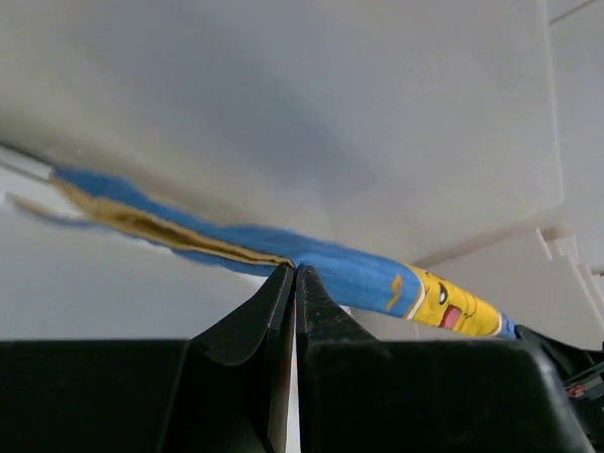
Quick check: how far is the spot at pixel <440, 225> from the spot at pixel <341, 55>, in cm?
Around 50.9 cm
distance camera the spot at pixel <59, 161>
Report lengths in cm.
Around 50.4 cm
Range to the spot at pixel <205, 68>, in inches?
Around 15.9 in
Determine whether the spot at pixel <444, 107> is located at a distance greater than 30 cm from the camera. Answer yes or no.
Yes
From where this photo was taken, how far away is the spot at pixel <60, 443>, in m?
Around 0.029 m
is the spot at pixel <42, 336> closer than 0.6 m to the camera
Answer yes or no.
Yes
